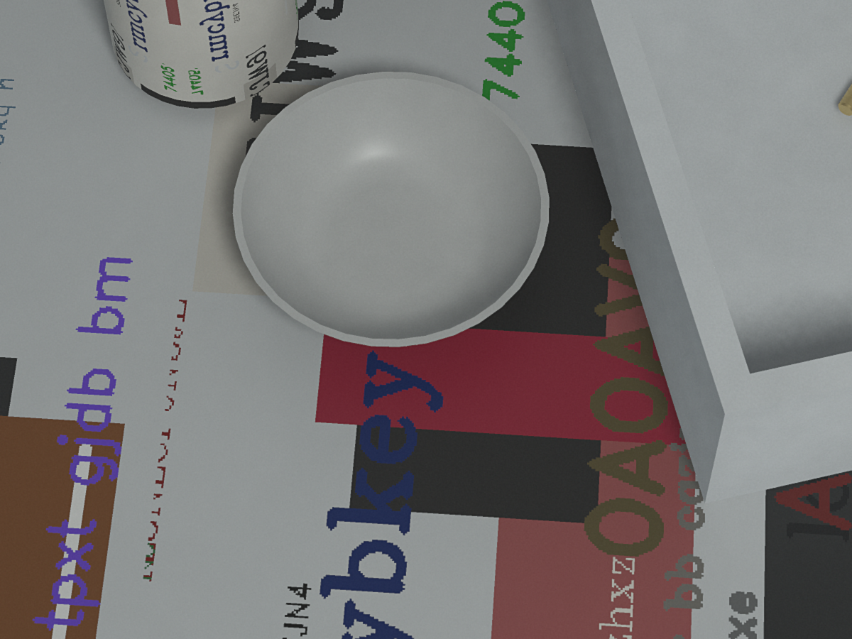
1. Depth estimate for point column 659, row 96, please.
~1028 millimetres
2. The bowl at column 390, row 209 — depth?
~1005 millimetres
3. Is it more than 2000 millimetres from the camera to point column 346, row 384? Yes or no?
no
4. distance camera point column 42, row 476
~959 millimetres
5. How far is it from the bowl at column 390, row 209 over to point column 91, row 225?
~113 millimetres
